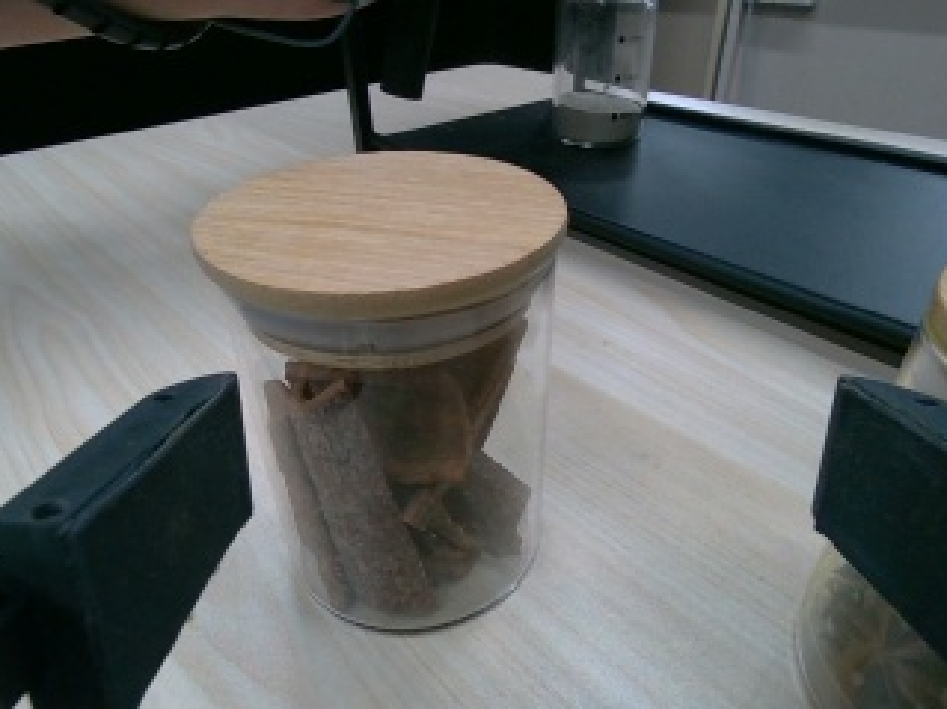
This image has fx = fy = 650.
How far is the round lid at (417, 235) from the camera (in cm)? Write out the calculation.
Physical span ~ 6.4 cm
Edge pixels: (194, 235), (562, 235)
Span in the image = 562 - 194 = 368 px
Distance from the camera = focal length * physical span / span in the image = 650 * 6.4 / 368 = 11.3 cm
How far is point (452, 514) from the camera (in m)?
0.127
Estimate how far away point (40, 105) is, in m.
0.555
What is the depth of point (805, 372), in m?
0.223
